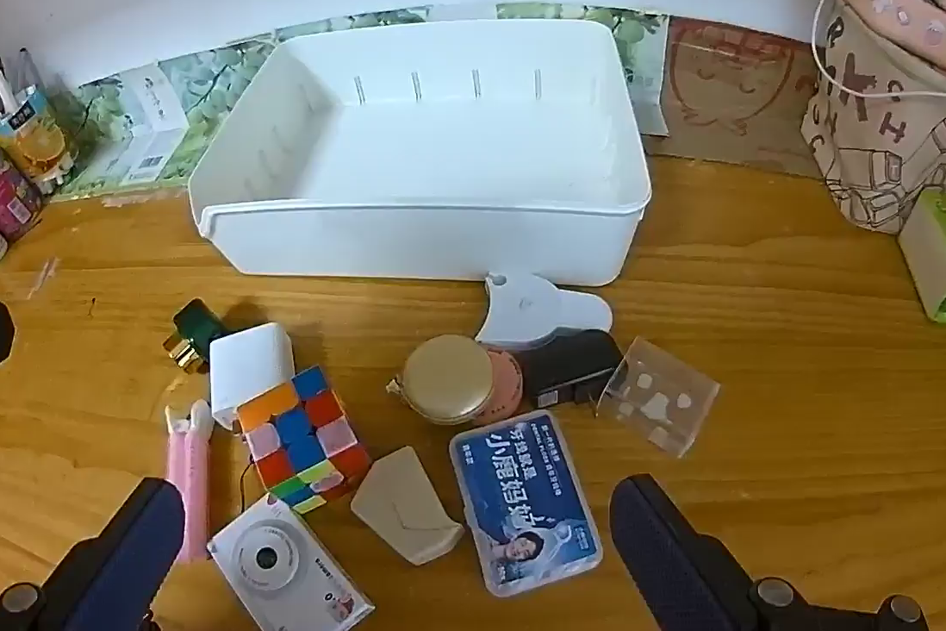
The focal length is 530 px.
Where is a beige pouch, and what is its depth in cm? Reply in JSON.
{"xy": [405, 502], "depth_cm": 26.7}
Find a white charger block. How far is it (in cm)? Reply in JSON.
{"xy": [250, 372], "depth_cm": 32.3}
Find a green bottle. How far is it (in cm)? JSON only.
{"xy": [194, 329], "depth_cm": 34.3}
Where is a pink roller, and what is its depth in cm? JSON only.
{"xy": [189, 480], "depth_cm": 29.8}
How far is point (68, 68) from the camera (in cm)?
50.2
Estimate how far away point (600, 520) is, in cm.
26.5
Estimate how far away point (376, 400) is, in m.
0.33
